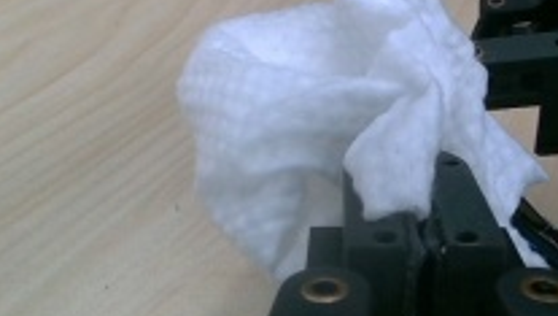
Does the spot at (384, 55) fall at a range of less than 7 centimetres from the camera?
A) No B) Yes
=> A)
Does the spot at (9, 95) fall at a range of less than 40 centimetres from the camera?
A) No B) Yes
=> B)
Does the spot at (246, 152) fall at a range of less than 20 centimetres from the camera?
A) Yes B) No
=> A)
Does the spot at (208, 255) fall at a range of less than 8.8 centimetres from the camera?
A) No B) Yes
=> A)
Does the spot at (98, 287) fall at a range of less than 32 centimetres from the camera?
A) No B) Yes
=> B)
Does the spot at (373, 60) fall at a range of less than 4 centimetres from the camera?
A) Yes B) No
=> B)
